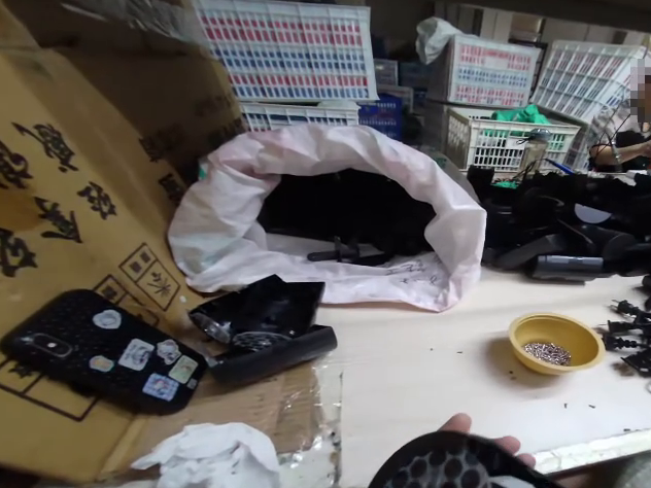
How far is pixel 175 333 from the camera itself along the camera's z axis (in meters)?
0.436

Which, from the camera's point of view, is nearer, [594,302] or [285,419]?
[285,419]

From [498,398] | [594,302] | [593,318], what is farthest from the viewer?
[594,302]

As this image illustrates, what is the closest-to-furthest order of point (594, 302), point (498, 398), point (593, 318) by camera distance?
point (498, 398), point (593, 318), point (594, 302)

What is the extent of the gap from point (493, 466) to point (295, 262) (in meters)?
0.460

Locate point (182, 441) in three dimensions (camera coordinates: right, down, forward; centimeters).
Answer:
(-11.0, 20.6, 28.1)

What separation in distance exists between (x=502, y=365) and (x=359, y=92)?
73.14 inches

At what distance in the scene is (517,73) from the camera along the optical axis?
203.2cm

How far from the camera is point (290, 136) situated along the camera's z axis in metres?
0.413

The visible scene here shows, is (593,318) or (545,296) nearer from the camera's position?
(593,318)

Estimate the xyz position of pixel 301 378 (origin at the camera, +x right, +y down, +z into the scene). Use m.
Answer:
(-0.029, 0.190, 0.357)

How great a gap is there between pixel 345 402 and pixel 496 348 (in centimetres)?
19.2

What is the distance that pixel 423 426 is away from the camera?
26.9 cm

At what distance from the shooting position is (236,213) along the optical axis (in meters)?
0.457

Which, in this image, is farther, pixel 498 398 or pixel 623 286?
pixel 623 286

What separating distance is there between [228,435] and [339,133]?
0.390 m

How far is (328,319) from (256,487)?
0.783ft

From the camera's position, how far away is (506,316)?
395 millimetres

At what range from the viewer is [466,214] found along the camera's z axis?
0.403 m

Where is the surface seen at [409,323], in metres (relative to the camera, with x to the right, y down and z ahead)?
(0.104, 0.138, 0.415)

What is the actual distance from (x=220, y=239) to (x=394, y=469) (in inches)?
15.45

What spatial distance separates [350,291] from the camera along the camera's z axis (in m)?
0.473

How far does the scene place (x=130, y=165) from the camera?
454mm
